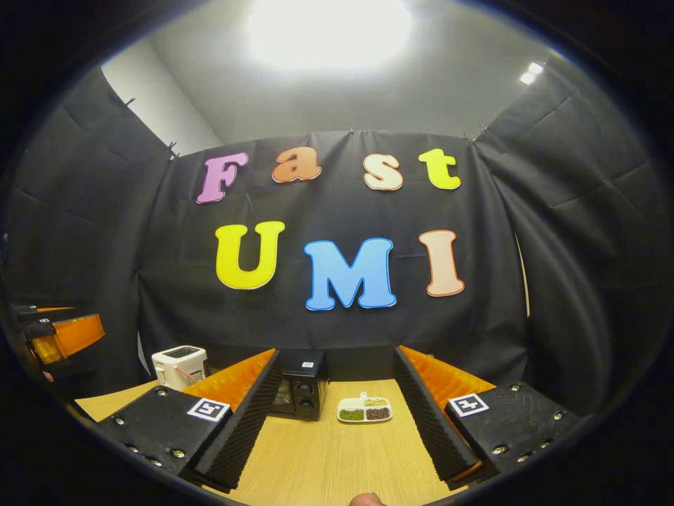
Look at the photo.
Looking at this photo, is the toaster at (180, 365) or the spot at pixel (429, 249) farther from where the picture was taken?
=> The spot at pixel (429, 249).
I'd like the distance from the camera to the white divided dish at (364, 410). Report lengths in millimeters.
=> Approximately 495 millimeters.
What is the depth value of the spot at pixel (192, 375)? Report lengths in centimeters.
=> Approximately 51 centimeters.
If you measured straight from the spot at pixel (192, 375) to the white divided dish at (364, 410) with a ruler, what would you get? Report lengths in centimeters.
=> Approximately 55 centimeters.
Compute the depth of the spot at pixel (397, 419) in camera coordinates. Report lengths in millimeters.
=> Approximately 440 millimeters.
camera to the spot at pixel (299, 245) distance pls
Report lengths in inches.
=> Approximately 35 inches.
